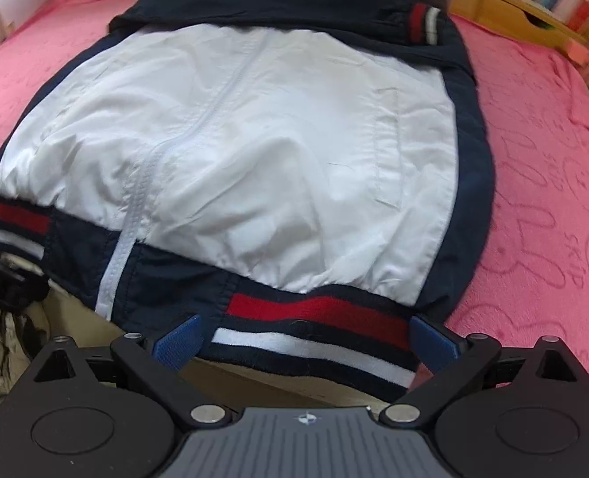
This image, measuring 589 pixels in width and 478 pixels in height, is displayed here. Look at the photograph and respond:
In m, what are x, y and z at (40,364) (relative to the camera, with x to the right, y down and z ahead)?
(-0.066, 0.033, 0.060)

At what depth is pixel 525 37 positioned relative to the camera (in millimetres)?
409

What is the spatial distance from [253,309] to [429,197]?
12.0 cm

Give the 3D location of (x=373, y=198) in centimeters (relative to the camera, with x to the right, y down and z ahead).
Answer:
(4.6, -2.4, 18.6)

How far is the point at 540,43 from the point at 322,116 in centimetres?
56.7

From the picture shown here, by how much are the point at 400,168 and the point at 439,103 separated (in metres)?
0.104

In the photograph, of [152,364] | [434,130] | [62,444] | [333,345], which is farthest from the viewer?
[434,130]

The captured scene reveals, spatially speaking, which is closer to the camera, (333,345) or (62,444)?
(62,444)

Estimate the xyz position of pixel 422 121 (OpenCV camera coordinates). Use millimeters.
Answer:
(101, -92, 229)

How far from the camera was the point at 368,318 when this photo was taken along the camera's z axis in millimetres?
149

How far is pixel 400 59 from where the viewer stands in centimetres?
29.9

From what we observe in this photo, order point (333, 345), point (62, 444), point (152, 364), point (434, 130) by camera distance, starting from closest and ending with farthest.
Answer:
point (62, 444)
point (152, 364)
point (333, 345)
point (434, 130)

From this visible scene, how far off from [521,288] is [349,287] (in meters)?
0.145

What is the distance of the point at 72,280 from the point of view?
18.2 cm

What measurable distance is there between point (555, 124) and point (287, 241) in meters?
0.386

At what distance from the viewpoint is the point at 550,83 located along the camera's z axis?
0.345m

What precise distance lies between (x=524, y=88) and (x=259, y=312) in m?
0.443

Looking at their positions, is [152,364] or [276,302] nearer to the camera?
[152,364]

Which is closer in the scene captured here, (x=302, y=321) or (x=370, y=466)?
(x=370, y=466)

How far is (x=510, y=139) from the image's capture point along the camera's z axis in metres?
0.268

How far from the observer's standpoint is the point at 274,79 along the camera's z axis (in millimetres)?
253

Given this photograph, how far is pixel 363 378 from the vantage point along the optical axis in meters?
0.146

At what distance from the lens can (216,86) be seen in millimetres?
248
